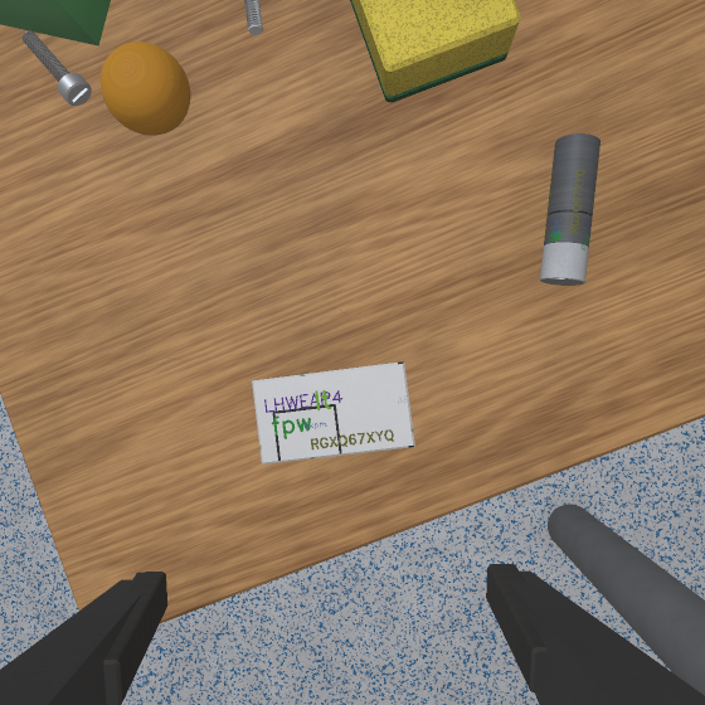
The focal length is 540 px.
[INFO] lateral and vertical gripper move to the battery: Right by 11.6 centimeters, then up by 9.5 centimeters
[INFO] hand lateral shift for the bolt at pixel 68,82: Left by 13.5 centimeters
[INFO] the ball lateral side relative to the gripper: Left
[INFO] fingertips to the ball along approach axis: 16.8 centimeters
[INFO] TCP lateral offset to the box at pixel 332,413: Right by 0.2 centimeters
